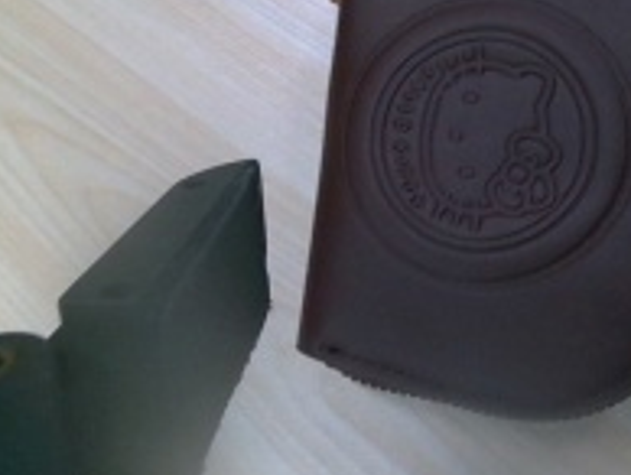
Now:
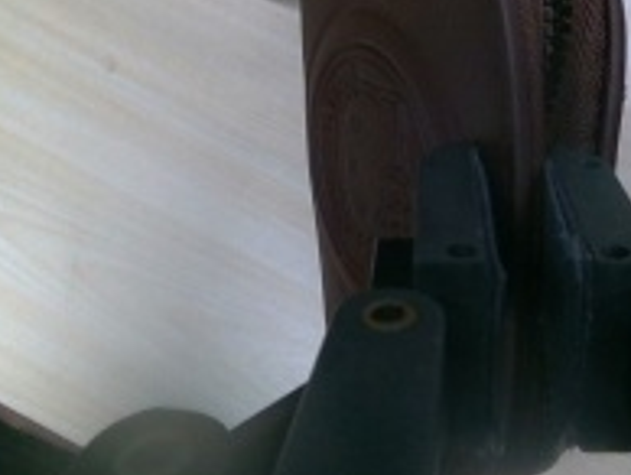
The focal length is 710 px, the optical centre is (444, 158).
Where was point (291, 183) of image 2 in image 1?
hidden
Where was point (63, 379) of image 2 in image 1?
hidden
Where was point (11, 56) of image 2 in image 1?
out of view
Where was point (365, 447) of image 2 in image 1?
on the gripper
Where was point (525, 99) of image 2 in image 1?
moved
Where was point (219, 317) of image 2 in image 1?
hidden
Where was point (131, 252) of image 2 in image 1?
[157, 176]
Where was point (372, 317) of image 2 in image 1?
on the gripper
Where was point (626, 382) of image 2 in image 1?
on the gripper
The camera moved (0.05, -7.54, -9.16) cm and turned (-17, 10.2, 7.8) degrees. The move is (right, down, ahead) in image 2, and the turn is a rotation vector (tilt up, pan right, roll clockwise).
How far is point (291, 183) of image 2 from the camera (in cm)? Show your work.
Same point in image 1: hidden, so can't triangulate
Estimated depth: about 26.4 cm
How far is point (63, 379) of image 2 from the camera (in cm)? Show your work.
Same point in image 1: hidden, so can't triangulate
Estimated depth: about 28.6 cm
